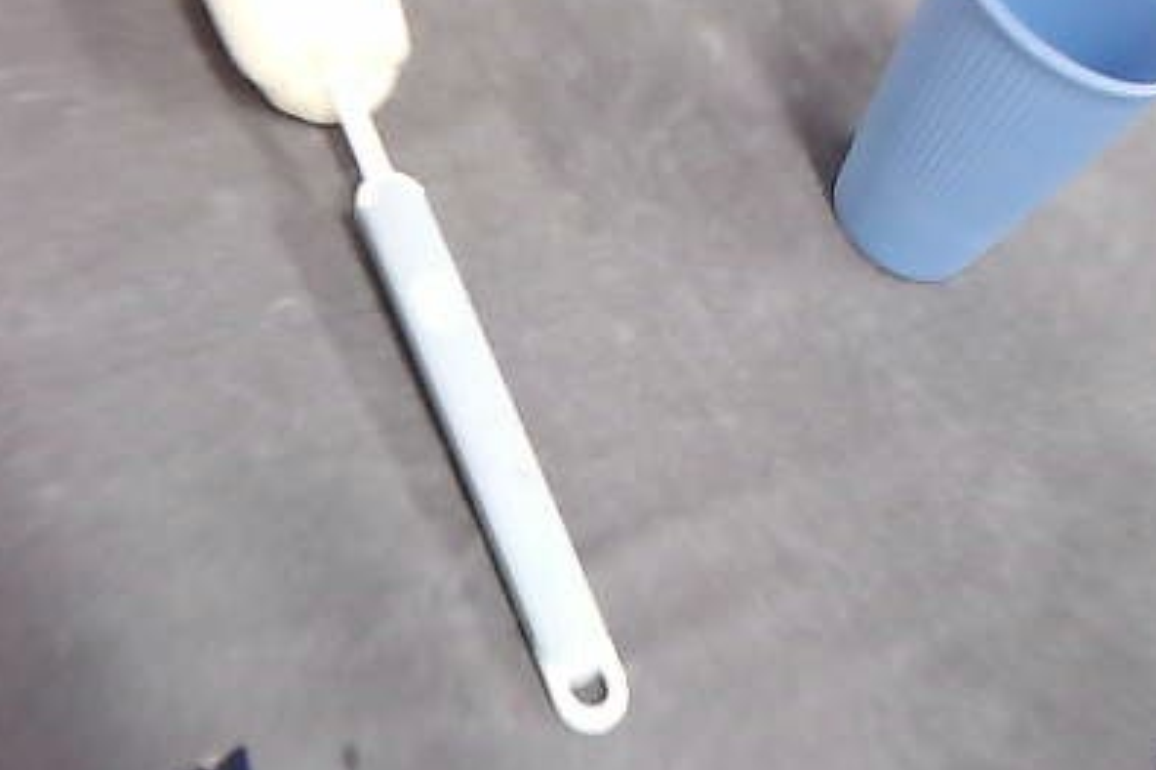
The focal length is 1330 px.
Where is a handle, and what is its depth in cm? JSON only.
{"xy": [522, 522], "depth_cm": 34.7}
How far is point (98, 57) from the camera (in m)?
0.390
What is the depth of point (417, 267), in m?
0.367
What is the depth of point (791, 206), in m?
0.466
